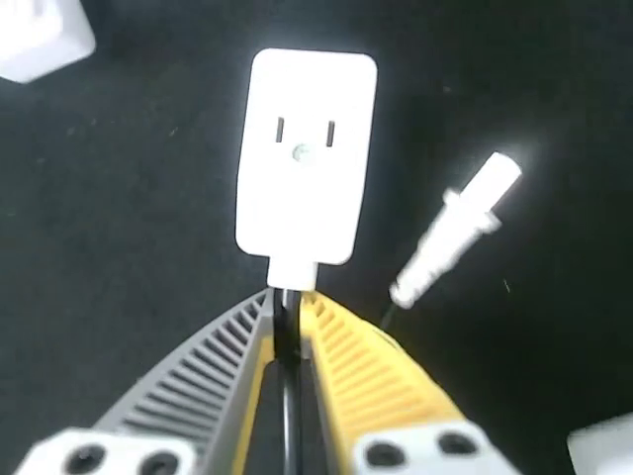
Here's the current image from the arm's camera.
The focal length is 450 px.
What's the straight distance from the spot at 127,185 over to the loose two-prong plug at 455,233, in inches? 4.1 inches
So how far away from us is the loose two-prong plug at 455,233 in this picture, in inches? 5.2 inches
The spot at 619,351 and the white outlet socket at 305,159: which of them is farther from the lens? the spot at 619,351
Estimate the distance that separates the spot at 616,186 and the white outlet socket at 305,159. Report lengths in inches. 4.1 inches
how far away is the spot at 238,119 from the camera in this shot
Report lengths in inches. 5.6 inches
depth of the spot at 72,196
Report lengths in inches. 5.8 inches
